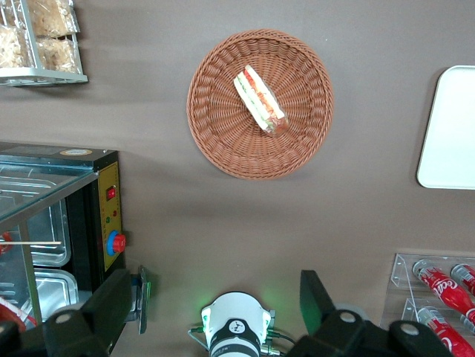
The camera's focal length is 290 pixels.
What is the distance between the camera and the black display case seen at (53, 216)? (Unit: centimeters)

59.1 cm

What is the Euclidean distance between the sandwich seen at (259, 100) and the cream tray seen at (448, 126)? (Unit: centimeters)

43.7 cm

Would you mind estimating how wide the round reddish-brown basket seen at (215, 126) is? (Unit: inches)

11.5 in

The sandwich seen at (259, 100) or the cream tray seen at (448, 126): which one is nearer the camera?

The sandwich

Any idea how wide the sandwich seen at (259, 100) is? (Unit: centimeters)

5.3 cm

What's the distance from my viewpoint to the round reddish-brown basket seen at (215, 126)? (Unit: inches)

24.9 in

